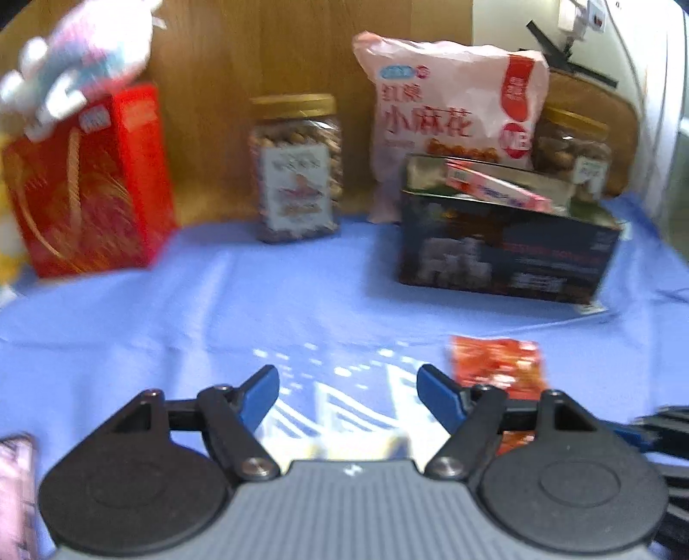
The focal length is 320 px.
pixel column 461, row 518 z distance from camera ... 4.5 centimetres
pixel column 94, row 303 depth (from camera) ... 23.8 centimetres
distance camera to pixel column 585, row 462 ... 5.0 centimetres
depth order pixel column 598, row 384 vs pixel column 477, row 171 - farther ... pixel column 477, row 171
